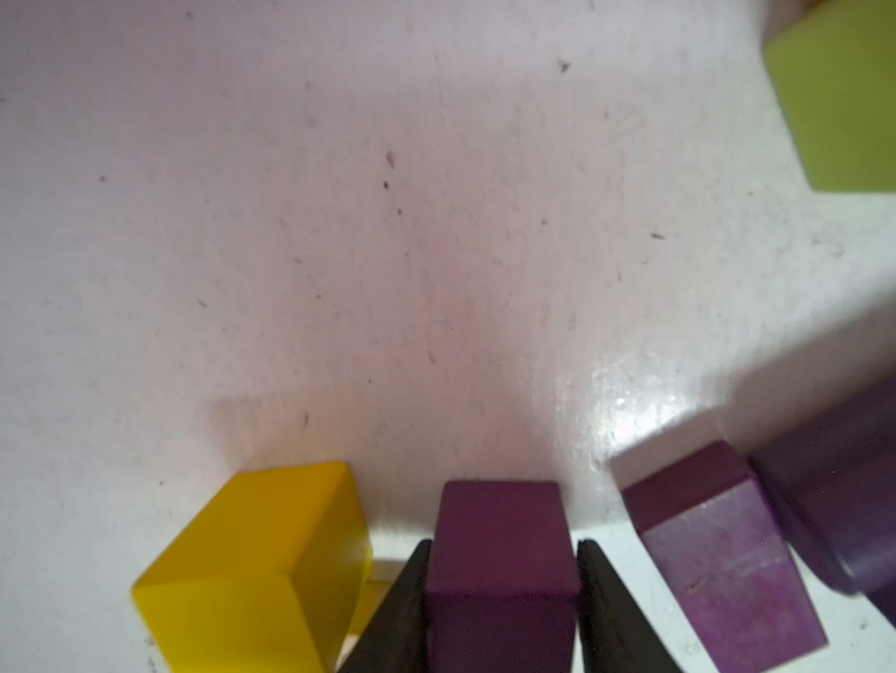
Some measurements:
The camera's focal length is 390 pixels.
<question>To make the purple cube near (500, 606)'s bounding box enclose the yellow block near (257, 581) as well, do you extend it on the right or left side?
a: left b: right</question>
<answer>a</answer>
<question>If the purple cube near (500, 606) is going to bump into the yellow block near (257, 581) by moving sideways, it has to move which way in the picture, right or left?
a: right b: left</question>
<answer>b</answer>
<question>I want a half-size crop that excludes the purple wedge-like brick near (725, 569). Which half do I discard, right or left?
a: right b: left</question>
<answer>a</answer>
